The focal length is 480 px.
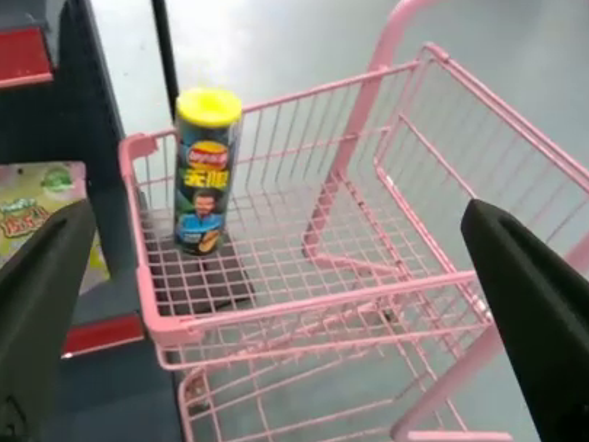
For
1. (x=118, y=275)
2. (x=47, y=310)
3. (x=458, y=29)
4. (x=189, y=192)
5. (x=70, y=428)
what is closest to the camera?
(x=47, y=310)

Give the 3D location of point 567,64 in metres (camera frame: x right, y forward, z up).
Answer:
(1.332, 2.544, 0.768)

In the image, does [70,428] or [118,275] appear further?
[70,428]

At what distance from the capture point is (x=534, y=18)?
115.53 inches

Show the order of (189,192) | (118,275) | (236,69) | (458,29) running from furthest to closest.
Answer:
(458,29) → (236,69) → (118,275) → (189,192)

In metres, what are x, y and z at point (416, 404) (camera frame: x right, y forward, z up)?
(0.160, 0.651, -0.245)

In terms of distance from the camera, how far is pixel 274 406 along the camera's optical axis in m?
1.065

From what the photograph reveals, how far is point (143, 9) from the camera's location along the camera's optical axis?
2520 millimetres

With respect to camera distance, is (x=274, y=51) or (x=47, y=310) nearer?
(x=47, y=310)

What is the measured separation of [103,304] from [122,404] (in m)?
0.399

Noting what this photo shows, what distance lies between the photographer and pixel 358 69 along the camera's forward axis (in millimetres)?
2344

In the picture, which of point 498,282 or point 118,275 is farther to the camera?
point 118,275

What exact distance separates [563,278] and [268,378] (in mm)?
1067

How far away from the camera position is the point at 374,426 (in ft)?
3.472

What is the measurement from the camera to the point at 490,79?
239.0cm

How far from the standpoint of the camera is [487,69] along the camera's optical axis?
247.3cm

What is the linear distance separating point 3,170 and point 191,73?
1.722 m

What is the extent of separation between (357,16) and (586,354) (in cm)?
287.1

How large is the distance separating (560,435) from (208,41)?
2.507 meters

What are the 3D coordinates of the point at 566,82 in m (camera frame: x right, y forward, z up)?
(1.264, 2.424, 0.651)

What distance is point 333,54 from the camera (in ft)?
7.905

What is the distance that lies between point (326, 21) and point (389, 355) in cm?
201.3

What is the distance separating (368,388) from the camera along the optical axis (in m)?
1.112
